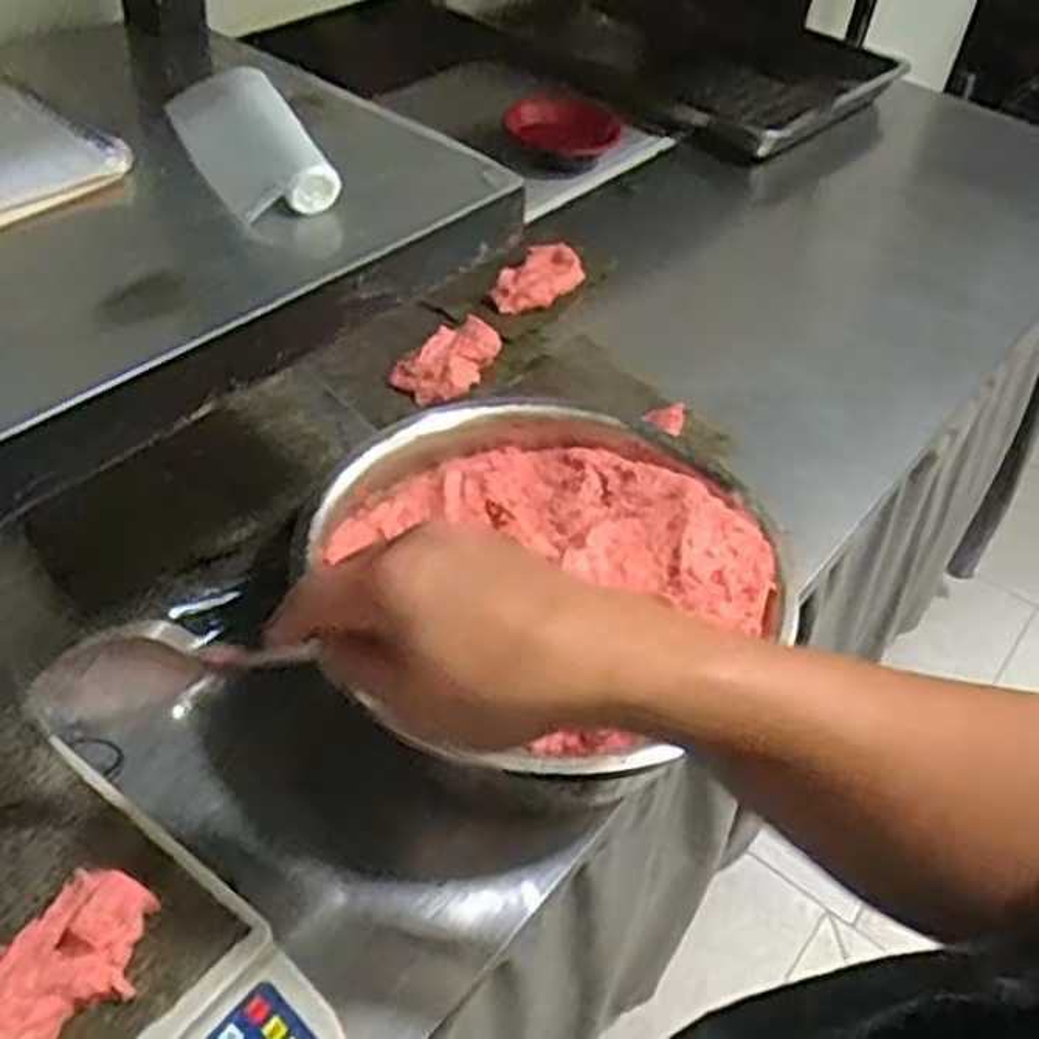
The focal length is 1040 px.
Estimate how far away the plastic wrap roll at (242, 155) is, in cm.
53.7
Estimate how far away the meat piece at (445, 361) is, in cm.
91.0
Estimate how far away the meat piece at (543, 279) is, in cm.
101.7
